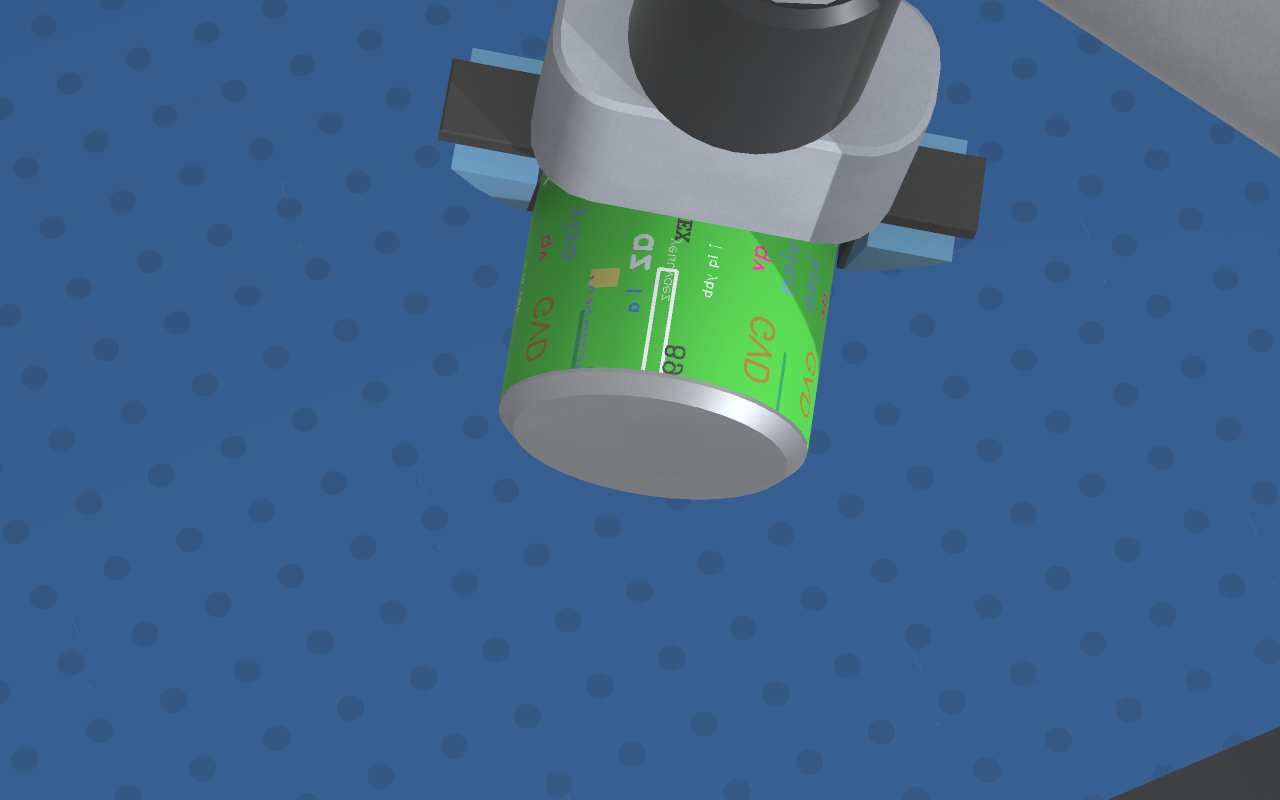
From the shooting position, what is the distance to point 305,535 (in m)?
2.072

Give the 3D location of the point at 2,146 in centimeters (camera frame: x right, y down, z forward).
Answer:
(-32.7, -13.0, 216.7)

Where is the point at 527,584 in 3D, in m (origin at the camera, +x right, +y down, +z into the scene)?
(-0.055, 0.090, 2.062)

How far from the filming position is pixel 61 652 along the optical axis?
80.40 inches

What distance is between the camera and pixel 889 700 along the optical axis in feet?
6.683

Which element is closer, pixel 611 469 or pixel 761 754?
pixel 611 469

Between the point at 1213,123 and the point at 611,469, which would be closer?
the point at 611,469

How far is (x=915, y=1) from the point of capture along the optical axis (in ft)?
7.262

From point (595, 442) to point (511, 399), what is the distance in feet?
0.081

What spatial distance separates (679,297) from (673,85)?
9.3 cm

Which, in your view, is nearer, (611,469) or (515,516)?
(611,469)

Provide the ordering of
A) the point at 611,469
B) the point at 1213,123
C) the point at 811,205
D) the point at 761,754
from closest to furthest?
the point at 811,205 < the point at 611,469 < the point at 761,754 < the point at 1213,123

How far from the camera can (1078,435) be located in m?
2.102

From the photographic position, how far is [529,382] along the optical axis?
0.984 m

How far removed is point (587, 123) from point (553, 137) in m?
0.021

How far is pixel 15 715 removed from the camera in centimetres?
202.7

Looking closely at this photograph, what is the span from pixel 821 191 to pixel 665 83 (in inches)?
2.22

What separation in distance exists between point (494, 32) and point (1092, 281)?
0.338 meters

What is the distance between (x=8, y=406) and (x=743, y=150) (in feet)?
4.077

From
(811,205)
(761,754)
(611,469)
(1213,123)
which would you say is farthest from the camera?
(1213,123)

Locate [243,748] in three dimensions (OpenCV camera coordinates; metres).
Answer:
(-0.190, 0.167, 2.021)

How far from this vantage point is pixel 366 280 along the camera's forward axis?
7.006 feet

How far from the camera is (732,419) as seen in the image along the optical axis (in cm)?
97.6
